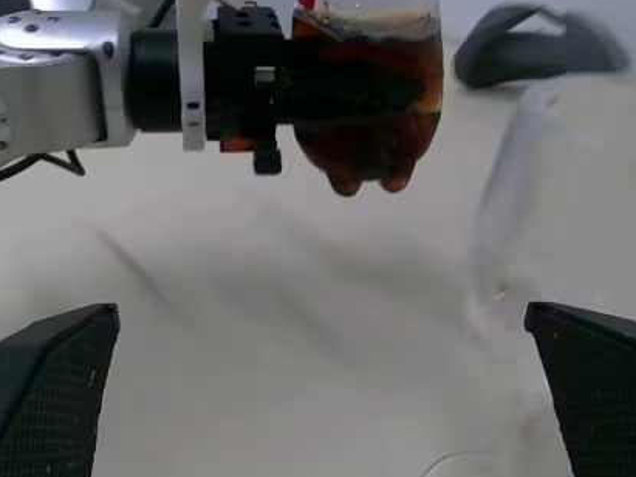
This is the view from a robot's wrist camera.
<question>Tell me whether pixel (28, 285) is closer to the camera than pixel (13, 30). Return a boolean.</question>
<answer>false</answer>
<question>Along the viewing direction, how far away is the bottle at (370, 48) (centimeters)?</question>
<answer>27.0 cm</answer>
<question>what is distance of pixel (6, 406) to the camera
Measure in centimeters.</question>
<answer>6.2 cm</answer>
